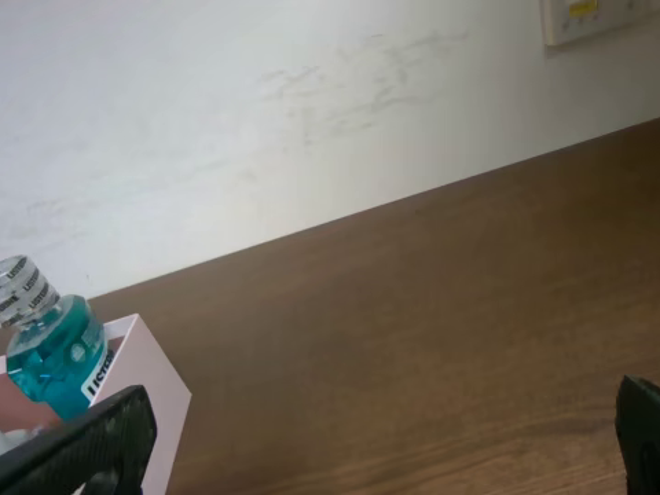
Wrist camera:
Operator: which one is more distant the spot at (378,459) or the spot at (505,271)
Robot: The spot at (505,271).
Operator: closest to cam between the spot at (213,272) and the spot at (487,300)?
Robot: The spot at (487,300).
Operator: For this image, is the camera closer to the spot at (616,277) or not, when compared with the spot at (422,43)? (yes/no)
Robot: Yes.
